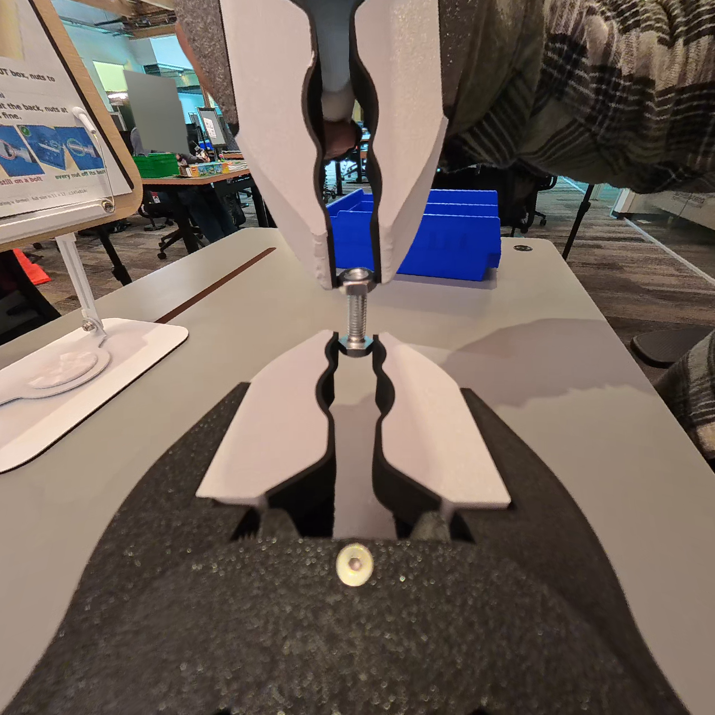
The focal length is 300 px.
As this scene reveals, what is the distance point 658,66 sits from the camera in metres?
0.19

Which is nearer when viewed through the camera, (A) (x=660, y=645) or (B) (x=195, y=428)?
(B) (x=195, y=428)

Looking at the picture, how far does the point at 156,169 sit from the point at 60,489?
8.444ft

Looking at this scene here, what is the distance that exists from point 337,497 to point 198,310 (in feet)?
1.22

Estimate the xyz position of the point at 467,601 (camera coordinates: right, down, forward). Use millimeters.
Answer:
(17, 37, 46)

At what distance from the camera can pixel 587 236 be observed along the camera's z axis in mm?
3007

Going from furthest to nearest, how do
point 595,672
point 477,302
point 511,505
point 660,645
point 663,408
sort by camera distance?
point 477,302 → point 663,408 → point 660,645 → point 511,505 → point 595,672

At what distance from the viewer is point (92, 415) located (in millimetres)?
291

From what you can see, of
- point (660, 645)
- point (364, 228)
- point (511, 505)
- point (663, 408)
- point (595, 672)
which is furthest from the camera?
point (364, 228)

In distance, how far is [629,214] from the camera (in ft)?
11.30

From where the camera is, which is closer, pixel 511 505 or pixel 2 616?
pixel 511 505

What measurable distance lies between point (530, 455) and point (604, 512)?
19.4cm

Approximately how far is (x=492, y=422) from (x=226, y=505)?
6.8 centimetres

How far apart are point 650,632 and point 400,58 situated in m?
0.28

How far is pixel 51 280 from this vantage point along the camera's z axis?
2.58 m

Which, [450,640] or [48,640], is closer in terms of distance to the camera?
[450,640]

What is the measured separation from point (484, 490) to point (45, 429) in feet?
1.23

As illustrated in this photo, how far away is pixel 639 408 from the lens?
0.886ft

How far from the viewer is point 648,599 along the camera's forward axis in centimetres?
16.3

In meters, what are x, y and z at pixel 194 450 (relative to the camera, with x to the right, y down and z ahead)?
(-0.039, 0.023, 0.072)

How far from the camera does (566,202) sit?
398.8 centimetres

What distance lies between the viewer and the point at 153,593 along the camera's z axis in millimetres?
46

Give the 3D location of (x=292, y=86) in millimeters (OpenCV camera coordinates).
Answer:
(-20, -84, 95)
